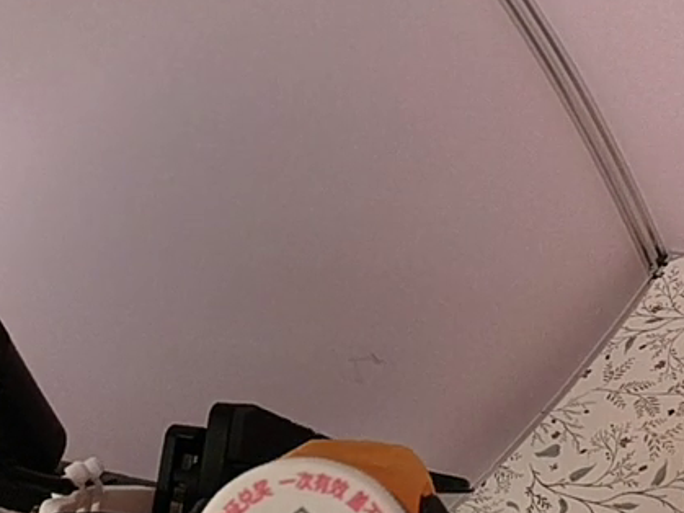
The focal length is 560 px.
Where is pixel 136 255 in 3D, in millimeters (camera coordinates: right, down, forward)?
(-207, 0, 534)

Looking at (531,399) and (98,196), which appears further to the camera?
(531,399)

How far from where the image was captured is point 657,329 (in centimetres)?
64.0

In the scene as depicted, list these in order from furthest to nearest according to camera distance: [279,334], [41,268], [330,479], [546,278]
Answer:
[546,278] > [279,334] > [41,268] > [330,479]

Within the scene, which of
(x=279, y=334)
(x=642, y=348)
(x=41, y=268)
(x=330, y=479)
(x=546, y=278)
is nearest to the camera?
(x=330, y=479)

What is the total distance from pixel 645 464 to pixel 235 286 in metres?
0.472

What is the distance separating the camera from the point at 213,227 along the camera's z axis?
56.0 centimetres

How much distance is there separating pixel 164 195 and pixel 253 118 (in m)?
0.124

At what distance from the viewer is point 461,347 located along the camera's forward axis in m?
0.673

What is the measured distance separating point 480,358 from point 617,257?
0.283 m

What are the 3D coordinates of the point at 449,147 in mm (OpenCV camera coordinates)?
(130, -130, 653)

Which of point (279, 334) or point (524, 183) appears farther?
point (524, 183)

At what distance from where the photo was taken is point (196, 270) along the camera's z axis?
1.825ft

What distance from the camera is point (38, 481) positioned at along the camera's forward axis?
18.0cm

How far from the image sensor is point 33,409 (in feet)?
0.615

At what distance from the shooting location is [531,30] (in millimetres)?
674

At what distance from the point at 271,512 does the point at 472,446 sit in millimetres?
682

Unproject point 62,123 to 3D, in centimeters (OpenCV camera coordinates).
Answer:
(-27.8, -13.2, 49.6)

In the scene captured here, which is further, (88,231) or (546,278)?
(546,278)

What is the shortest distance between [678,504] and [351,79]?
0.561 metres

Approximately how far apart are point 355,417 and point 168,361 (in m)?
0.223

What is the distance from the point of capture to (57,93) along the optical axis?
19.35 inches

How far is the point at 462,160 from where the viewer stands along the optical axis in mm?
659
